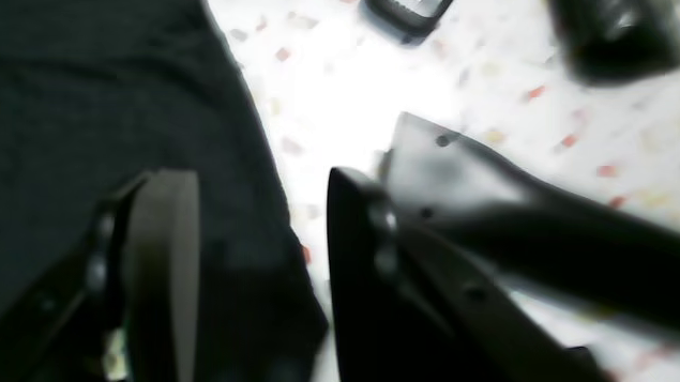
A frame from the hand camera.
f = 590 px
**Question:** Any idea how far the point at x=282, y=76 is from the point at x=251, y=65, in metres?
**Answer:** 0.019 metres

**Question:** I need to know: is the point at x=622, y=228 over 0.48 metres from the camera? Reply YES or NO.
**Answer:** NO

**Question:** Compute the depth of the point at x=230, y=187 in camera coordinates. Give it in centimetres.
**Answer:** 29.3 centimetres

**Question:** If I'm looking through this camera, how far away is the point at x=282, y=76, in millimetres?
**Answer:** 337 millimetres

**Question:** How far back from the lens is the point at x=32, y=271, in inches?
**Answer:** 9.6 inches

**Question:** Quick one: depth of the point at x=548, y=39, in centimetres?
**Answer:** 42.5 centimetres

